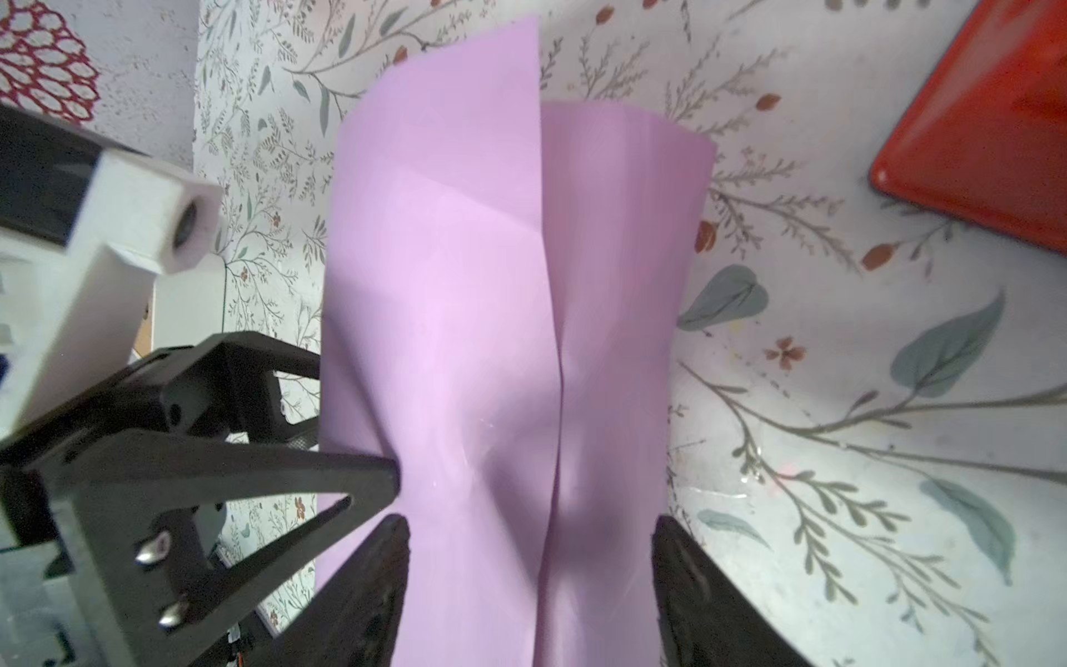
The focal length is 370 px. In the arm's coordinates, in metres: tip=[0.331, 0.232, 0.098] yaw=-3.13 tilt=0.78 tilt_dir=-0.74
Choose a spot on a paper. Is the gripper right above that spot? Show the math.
Paper: pixel (483, 293)
Going straight down, the gripper lands at: (564, 509)
Error right in the picture ≈ -0.012 m
Error up in the picture ≈ 0.059 m
Picture right, in the arm's axes = (cos(yaw), sin(yaw)) = (cos(-3.13), sin(-3.13)) = (-1.000, -0.012)
Picture up, in the arm's axes = (-sin(yaw), cos(yaw)) = (0.012, -1.000)
Move = error right × picture right + error up × picture up = -0.012 × (-1.000, -0.012) + 0.059 × (0.012, -1.000) = (0.013, -0.059) m
Target = tip + move = (0.331, 0.232) + (0.013, -0.059) = (0.344, 0.173) m
Length of the move = √(0.013² + (-0.059)²) = 0.060 m
Lined up (within 0.02 m)? 0.060 ≥ 0.02, so no
